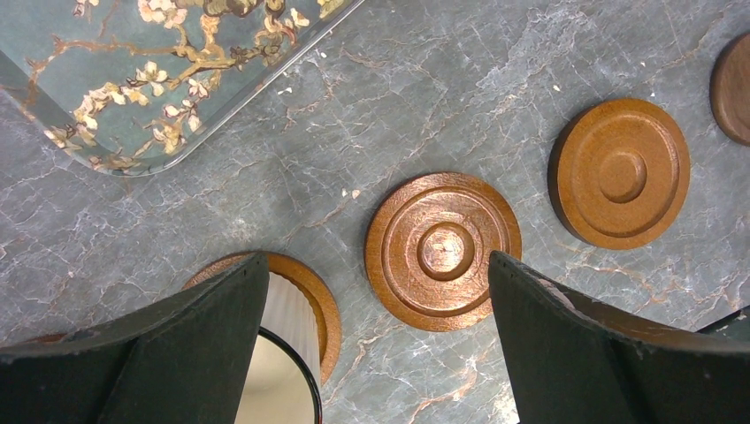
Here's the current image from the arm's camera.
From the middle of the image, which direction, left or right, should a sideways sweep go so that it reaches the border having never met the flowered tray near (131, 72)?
Right.
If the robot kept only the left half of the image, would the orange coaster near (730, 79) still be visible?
No.
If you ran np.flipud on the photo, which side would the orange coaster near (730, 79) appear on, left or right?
Right.
